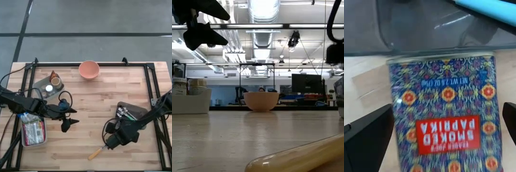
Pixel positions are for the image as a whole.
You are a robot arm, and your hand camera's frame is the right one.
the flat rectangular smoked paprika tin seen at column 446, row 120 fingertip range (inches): 0.5
